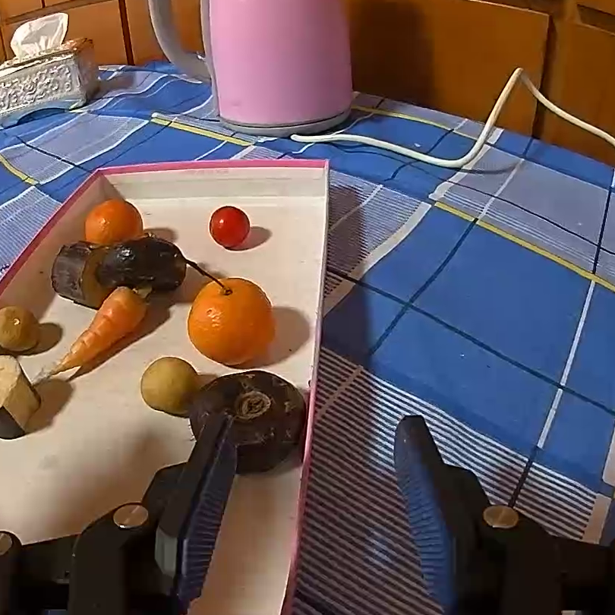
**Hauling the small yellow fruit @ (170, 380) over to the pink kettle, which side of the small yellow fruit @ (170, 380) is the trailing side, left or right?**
left

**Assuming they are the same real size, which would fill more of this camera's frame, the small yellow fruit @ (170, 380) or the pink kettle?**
the small yellow fruit

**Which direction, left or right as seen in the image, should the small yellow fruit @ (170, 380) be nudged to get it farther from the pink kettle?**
left

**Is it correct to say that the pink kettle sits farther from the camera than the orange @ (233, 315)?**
yes

